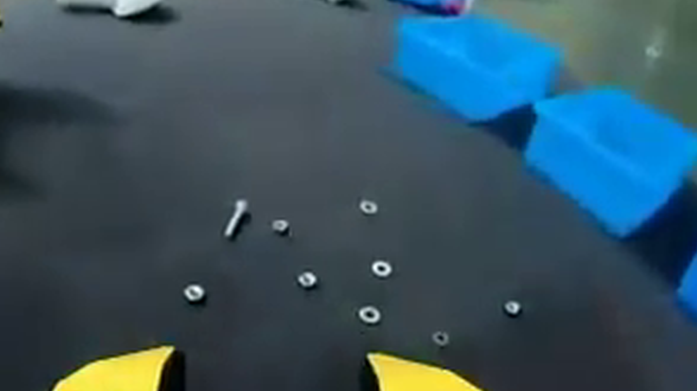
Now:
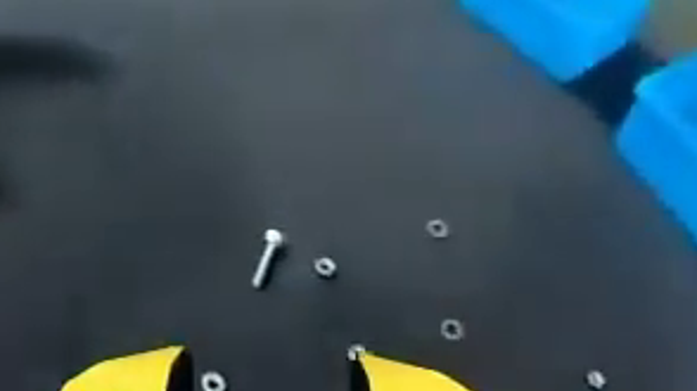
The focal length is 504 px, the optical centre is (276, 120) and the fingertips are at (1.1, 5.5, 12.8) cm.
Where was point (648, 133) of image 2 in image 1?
[553, 145]
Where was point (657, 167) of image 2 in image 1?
[565, 171]
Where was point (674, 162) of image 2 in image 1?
[580, 165]
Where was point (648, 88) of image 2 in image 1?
[548, 109]
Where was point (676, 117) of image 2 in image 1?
[579, 130]
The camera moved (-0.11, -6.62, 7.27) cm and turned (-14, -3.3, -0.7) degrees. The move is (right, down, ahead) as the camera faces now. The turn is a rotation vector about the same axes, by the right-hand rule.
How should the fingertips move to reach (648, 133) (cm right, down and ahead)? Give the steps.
Same point in image 1: (553, 145)
Lens distortion: noticeable, but triangulation still works here
Corrected for the turn = (553, 145) rotated by (14, 3.3, 0.7) degrees = (598, 23)
Disparity in y = 23 - 133 = -110 px
Pixels from centre = 23 - 120 = -97 px
Depth = (focal length * move down - pixels from centre * move ahead) / disparity = (504 * (-6.62) - (-97) * 7.27) / (-110) = (-3336.48 - (-705.19)) / (-110) = -2631.29 / (-110) = 23.9 cm
Right of the camera ~ 22.1 cm
Down from the camera ~ 0.8 cm
Offset = (right, down, depth) - fingertips = (22.1, 0.8, 23.9) - (1.1, 5.5, 12.8) = (21.0, -4.7, 11.1) cm
Is that point where the fingertips would close? no
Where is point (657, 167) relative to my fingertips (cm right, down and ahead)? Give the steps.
Same point in image 1: (565, 171)
Lens distortion: noticeable, but triangulation still works here
Corrected for the turn = (565, 171) rotated by (14, 3.3, 0.7) degrees = (606, 51)
Disparity in y = 51 - 167 = -116 px
Pixels from centre = 51 - 120 = -69 px
Depth = (focal length * move down - pixels from centre * move ahead) / disparity = (504 * (-6.62) - (-69) * 7.27) / (-116) = (-3336.48 - (-501.63)) / (-116) = -2834.85 / (-116) = 24.4 cm
Right of the camera ~ 23.5 cm
Down from the camera ~ 2.9 cm
Offset = (right, down, depth) - fingertips = (23.5, 2.9, 24.4) - (1.1, 5.5, 12.8) = (22.4, -2.6, 11.6) cm
Is that point where the fingertips would close? no
